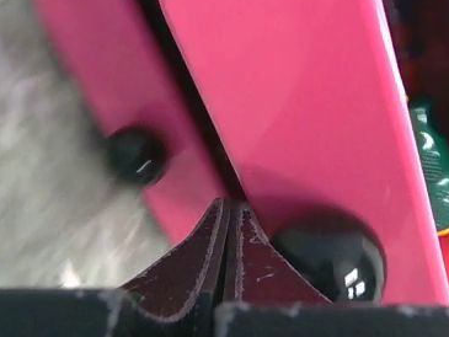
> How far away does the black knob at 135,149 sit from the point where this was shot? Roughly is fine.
21 centimetres
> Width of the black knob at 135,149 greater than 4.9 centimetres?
No
